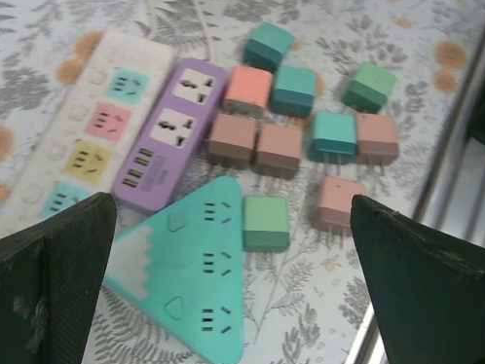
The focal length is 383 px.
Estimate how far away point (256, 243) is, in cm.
32.3
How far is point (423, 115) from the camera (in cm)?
41.0
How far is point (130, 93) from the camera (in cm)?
36.5
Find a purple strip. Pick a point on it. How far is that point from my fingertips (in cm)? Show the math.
Where the fingertips would meet: at (231, 201), depth: about 14.9 cm
Purple strip: at (164, 148), depth: about 34.5 cm
Ahead = object depth - fingertip depth = 34.5 - 14.9 = 19.6 cm
Right of the fingertips: about -5.9 cm
Down from the fingertips: about -2.3 cm
Total distance = sqrt(ahead^2 + right^2 + down^2) = sqrt(19.6^2 + (-5.9)^2 + (-2.3)^2) = 20.6 cm
